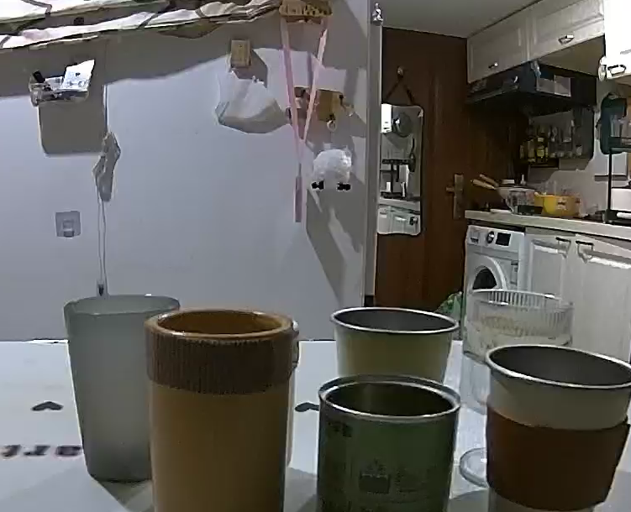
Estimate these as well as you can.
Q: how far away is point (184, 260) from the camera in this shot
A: About 134.3 cm
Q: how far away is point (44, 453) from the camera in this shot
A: About 40.1 cm
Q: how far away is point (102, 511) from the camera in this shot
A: About 32.6 cm
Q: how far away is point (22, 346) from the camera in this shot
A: About 71.6 cm
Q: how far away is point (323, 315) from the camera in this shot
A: About 139.9 cm
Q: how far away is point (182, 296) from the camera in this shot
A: About 134.9 cm
